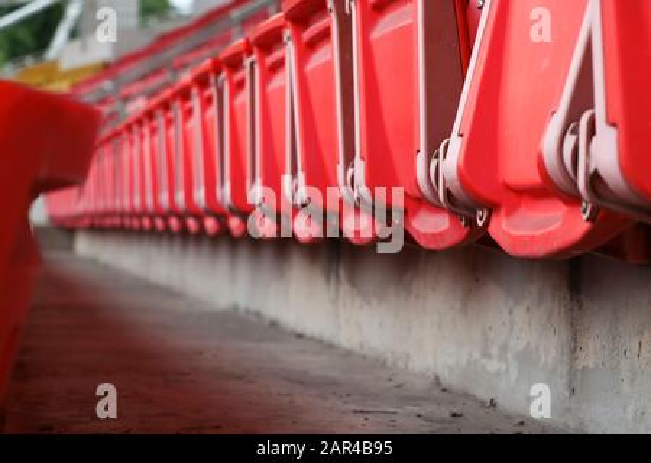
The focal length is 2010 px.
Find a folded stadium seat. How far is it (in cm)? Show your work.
Position in the image: (271, 129)
Opposite edges: (271, 19), (271, 236)
Size in pixels = 236 − 19 = 217 px
Physical size ≈ 45.0 cm
Depth = focal length × physical size / size in pixels = 2010 × 45.0 / 217 = 416.8 cm
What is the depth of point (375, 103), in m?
3.75
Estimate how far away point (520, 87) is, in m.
3.48
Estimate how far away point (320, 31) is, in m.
3.89
